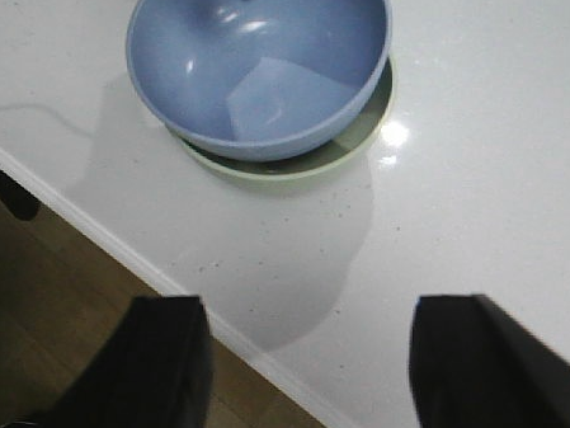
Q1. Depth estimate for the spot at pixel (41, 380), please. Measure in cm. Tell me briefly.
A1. About 108.1 cm from the camera.

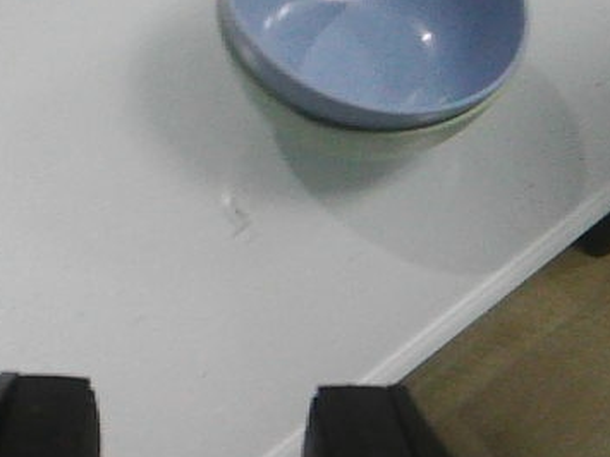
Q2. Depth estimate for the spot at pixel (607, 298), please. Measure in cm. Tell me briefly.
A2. About 125.7 cm from the camera.

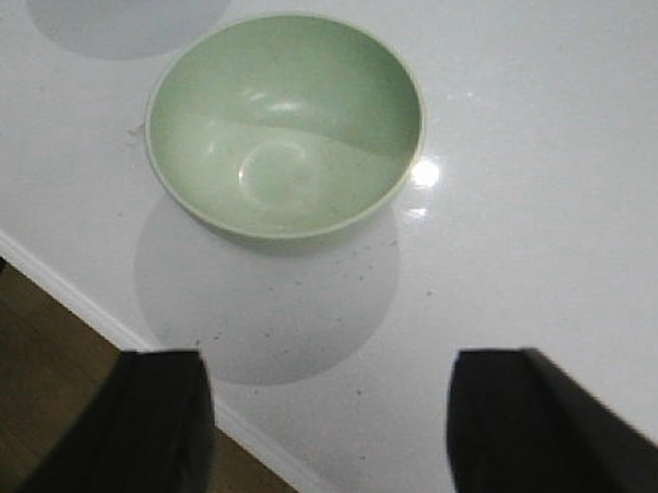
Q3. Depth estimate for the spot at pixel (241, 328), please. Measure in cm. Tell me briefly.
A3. About 36.1 cm from the camera.

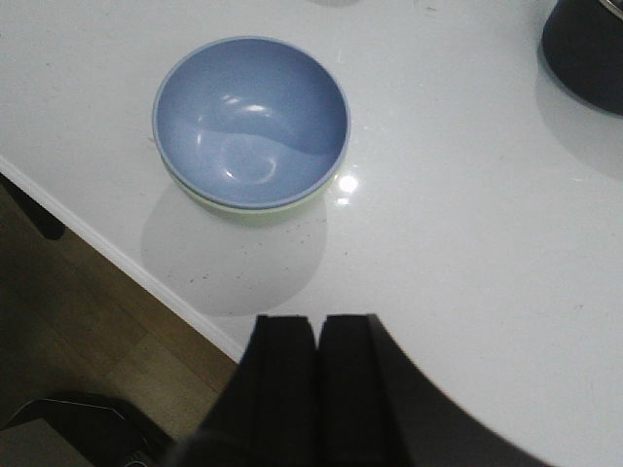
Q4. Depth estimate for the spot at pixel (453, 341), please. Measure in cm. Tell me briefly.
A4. About 34.2 cm from the camera.

